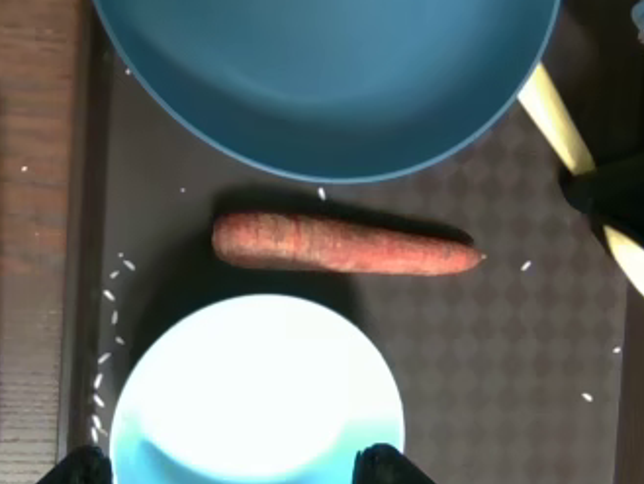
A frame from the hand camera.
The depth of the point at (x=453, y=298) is 32.7 centimetres.
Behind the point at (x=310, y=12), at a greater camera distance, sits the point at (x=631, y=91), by 6.1 centimetres.
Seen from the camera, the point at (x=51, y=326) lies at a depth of 26.7 centimetres.
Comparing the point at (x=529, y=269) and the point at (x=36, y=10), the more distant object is the point at (x=529, y=269).
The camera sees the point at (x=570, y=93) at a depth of 34.7 centimetres.
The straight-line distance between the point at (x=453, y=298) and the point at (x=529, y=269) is 4.4 centimetres.
